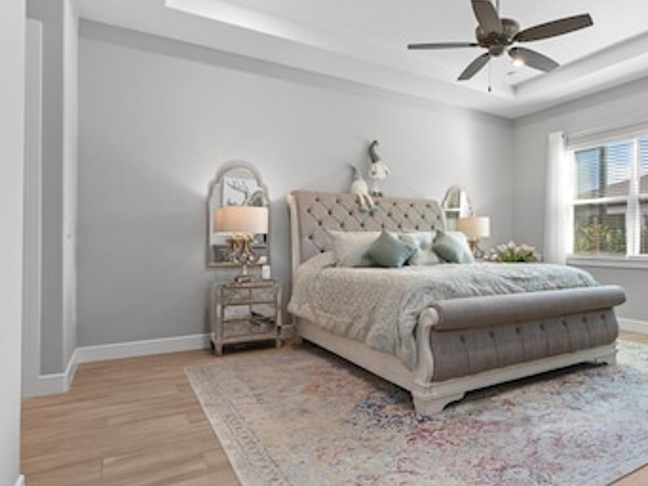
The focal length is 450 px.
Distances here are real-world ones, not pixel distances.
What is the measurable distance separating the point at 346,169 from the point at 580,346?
3.01 m

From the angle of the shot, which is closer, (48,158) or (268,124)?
(48,158)

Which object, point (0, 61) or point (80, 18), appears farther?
point (80, 18)

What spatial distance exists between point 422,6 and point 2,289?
3467mm

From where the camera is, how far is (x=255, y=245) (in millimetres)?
4533

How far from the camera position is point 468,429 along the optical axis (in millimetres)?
2144

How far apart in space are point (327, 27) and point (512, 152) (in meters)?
3.25

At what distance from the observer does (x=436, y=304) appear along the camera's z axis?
2.43 m

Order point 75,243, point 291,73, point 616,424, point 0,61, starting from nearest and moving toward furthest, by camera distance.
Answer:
1. point 0,61
2. point 616,424
3. point 75,243
4. point 291,73

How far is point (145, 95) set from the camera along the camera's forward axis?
425 cm

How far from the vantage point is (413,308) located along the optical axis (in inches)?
97.7

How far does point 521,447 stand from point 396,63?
3.86 m

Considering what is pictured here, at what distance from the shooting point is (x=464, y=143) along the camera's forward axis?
5.66 metres

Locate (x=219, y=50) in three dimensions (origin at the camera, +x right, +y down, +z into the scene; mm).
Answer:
(-874, -1774, 4477)

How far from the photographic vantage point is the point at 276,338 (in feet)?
13.7

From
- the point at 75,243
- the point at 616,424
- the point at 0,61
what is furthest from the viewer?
the point at 75,243

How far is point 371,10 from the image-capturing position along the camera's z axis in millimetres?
3844

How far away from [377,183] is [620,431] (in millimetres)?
3610

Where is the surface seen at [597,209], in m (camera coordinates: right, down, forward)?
(3.36, -0.41, 4.90)

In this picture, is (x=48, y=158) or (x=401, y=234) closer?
(x=48, y=158)

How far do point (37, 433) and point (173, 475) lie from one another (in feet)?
3.10

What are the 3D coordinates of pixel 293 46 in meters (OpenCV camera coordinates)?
(-0.20, -1.77, 4.23)

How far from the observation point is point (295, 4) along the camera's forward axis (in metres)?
3.88
